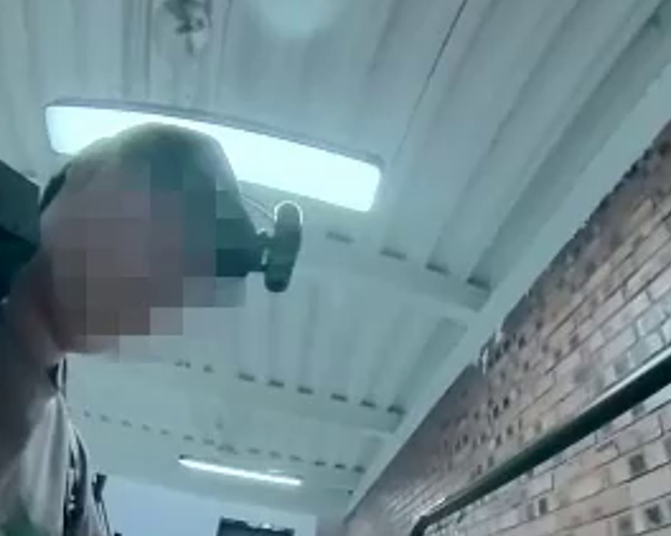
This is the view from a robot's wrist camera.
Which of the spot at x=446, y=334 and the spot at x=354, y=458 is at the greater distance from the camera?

The spot at x=354, y=458.

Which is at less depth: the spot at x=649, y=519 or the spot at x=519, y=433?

The spot at x=649, y=519.

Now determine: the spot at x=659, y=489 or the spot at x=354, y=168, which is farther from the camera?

The spot at x=354, y=168.

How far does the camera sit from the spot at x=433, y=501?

1.51 m.

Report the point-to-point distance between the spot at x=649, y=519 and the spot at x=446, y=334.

1.74 m.

